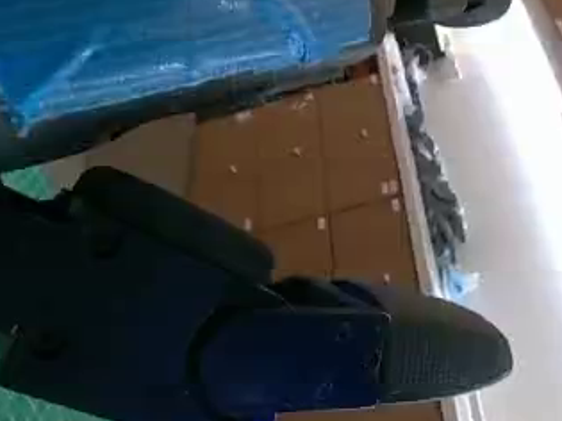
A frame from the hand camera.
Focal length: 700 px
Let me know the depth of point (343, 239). 229 cm.
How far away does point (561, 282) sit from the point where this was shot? 226 cm.
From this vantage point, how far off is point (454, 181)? 272 cm.
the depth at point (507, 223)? 250 cm.
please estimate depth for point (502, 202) 256 cm.
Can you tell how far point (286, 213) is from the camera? 245 cm.
